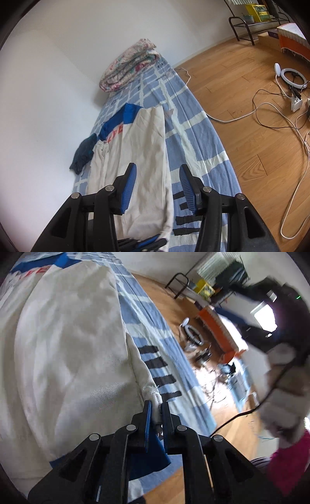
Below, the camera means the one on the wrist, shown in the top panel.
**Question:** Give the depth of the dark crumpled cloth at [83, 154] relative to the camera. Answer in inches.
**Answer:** Maybe 27.0 inches.

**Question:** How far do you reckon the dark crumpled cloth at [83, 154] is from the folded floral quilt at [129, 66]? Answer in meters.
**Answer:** About 0.967 meters, straight-line.

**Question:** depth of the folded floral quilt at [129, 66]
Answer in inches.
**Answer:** Roughly 42.8 inches from the viewpoint.

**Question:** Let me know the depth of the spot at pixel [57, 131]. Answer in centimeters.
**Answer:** The spot at pixel [57, 131] sits about 82.3 centimeters away.

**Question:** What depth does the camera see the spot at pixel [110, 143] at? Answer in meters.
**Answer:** It's about 0.610 meters away.

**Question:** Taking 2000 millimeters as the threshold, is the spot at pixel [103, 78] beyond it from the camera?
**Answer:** no

